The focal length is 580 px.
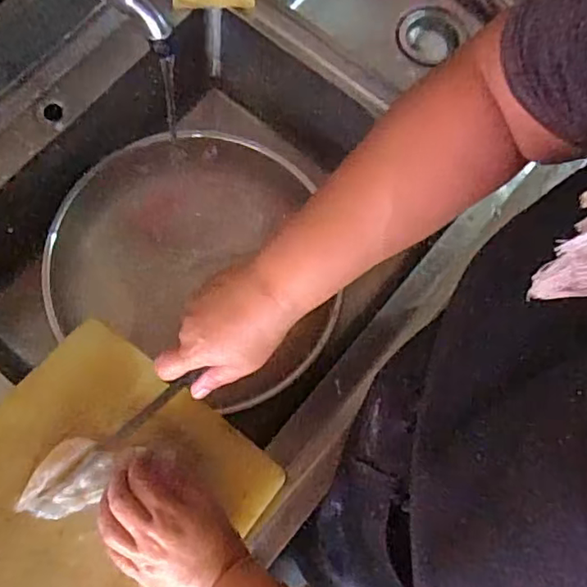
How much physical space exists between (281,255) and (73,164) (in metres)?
0.42

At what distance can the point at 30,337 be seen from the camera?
0.76m

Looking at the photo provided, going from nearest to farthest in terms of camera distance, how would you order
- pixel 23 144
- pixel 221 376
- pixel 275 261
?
1. pixel 275 261
2. pixel 221 376
3. pixel 23 144

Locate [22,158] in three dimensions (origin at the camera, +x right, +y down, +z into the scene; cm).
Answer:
(-31.2, -15.4, 63.6)

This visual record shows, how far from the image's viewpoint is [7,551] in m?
0.48

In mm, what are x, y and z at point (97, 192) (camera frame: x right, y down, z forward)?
(-258, -131, 736)

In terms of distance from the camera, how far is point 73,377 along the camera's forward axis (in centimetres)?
55.9

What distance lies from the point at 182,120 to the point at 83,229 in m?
0.28

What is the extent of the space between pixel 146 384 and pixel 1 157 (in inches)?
12.32

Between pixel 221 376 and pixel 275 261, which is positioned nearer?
pixel 275 261

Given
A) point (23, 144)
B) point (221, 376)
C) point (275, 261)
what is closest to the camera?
point (275, 261)

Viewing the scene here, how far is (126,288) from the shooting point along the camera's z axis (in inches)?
29.13

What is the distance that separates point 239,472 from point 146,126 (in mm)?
450

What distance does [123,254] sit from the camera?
0.73 m

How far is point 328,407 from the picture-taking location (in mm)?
590

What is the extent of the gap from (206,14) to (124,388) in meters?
0.49

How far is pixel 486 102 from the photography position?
0.38 meters

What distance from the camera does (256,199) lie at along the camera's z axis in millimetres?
753

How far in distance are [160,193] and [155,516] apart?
0.42 m

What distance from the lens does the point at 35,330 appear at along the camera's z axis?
2.498ft

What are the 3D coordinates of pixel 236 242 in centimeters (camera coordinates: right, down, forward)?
(-7.8, -6.5, 75.2)

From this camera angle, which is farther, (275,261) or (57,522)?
(57,522)
